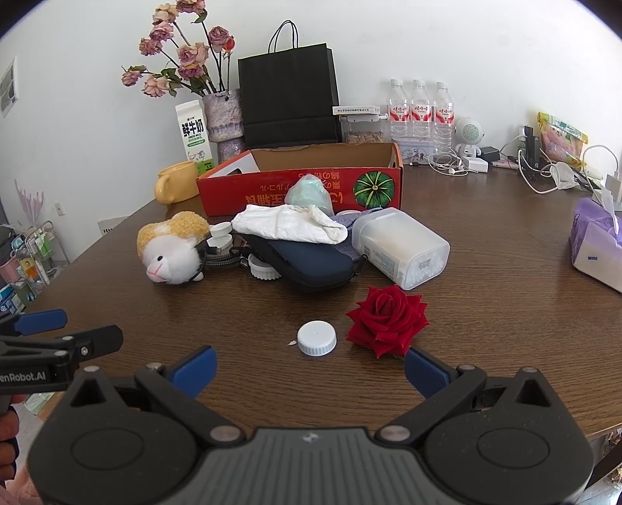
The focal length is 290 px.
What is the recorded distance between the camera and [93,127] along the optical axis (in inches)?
33.65

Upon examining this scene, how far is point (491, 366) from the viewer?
0.587 ft

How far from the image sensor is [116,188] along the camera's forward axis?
3.342ft

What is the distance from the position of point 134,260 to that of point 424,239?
396 millimetres

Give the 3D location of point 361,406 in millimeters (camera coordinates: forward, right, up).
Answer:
(173, 32, -82)

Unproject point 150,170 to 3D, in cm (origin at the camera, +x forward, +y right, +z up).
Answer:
(93.9, -62.3, 42.6)

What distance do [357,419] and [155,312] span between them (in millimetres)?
230

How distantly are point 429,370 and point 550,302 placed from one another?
0.744ft

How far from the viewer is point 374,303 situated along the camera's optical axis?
20.4 centimetres

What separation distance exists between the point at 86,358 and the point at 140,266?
263 millimetres

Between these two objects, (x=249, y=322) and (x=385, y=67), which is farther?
(x=385, y=67)

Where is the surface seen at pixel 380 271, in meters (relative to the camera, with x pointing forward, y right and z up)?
(0.290, 0.070, 0.009)

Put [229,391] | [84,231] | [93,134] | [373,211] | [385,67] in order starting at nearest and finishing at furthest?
[229,391]
[373,211]
[385,67]
[93,134]
[84,231]

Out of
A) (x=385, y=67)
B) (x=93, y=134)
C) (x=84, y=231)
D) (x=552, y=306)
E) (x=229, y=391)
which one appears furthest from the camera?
(x=84, y=231)

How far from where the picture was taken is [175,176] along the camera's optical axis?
0.552 m

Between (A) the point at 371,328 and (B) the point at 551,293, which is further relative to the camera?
(B) the point at 551,293

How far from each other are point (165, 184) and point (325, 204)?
0.396 meters

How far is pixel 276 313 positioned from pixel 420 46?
797mm

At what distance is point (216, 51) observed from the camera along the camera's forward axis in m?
0.524

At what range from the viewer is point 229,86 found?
0.712m

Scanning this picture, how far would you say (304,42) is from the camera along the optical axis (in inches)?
23.91

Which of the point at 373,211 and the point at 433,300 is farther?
the point at 373,211

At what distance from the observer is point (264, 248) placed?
272 mm
